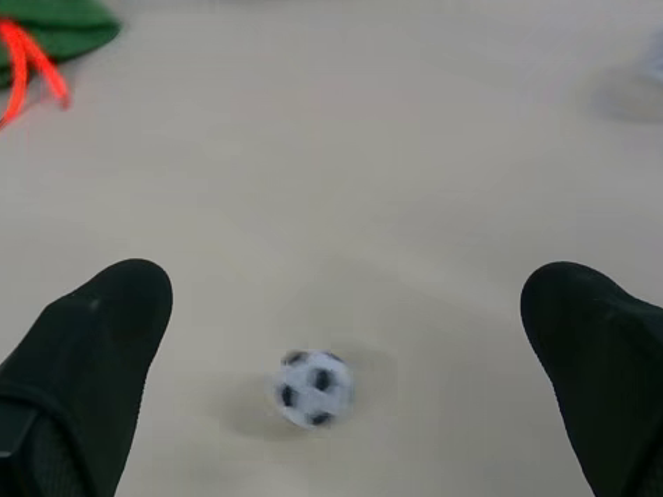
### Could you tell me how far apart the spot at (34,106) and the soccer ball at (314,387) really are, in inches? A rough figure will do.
11 inches

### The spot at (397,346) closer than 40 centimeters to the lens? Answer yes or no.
yes

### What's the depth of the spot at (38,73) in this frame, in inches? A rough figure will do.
14 inches

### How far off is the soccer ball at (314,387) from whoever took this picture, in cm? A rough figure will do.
15 centimeters

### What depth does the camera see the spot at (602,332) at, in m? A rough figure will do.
0.08 meters

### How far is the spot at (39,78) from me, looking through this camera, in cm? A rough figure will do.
35 centimeters

